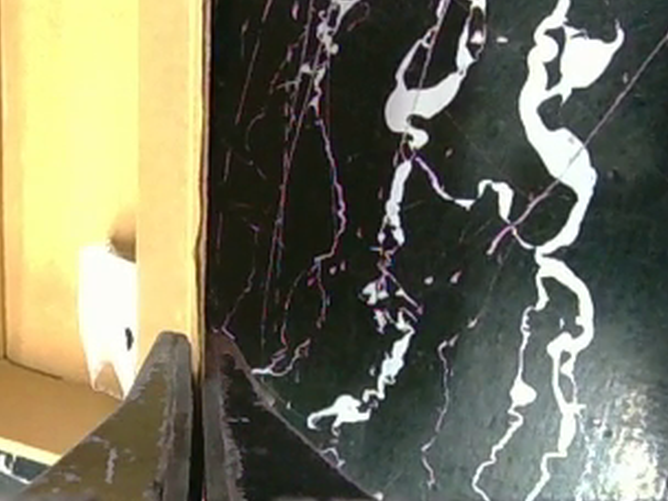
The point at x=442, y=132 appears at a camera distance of 26.7 cm.
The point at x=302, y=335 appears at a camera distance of 29.2 cm.
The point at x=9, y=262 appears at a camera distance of 32.7 cm.
